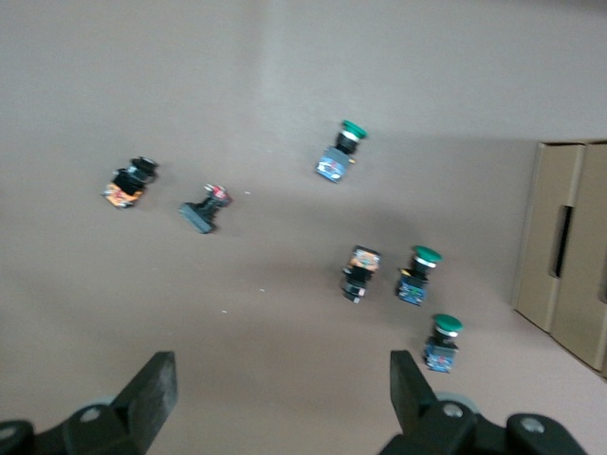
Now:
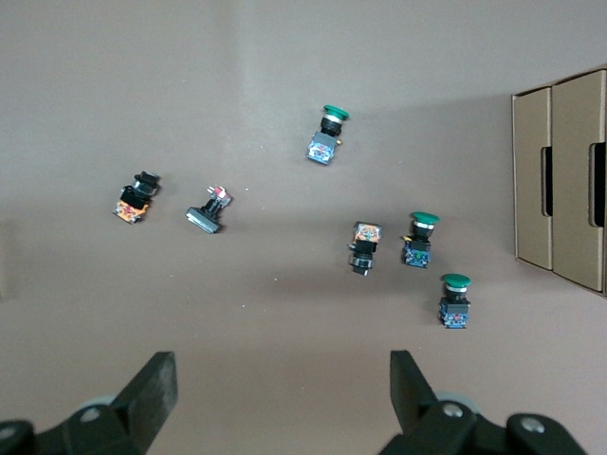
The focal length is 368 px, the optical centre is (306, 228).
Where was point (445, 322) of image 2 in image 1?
[428, 363]
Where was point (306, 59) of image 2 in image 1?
[333, 67]
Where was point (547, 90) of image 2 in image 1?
[579, 147]
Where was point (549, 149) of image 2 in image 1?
[570, 209]
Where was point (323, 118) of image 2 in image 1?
[340, 133]
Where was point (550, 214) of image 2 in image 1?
[558, 276]
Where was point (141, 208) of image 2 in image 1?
[133, 194]
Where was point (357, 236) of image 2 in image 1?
[353, 261]
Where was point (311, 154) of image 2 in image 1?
[320, 169]
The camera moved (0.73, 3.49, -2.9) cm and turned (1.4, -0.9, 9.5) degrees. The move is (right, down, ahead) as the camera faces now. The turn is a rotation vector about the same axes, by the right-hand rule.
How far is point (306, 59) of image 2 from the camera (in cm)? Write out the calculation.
Match in image 1: (333, 67)
Lens distortion: small
Without the rotation = (333, 67) rotated by (-1.4, 0.9, -9.5) degrees = (313, 75)
Disparity in y = 75 - 59 = 16 px
Pixels from centre = 75 - 228 = -153 px
Depth = (focal length * move down - pixels from centre * move ahead) / disparity = (368 * 3.49 - (-153) * (-2.9)) / 16 = (1284.32 - 443.7) / 16 = 840.62 / 16 = 52.5 cm
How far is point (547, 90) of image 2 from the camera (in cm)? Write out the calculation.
Match in image 1: (579, 147)
Lens distortion: small
Without the rotation = (579, 147) rotated by (-1.4, 0.9, -9.5) degrees = (570, 111)
Disparity in x = 570 - 547 = 23 px
Pixels from centre = 570 - 306 = 264 px
Depth = (focal length * move right - pixels from centre * move ahead) / disparity = (368 * 0.73 - 264 * (-2.9)) / 23 = (268.64 - (-765.6)) / 23 = 1034.24 / 23 = 45.0 cm
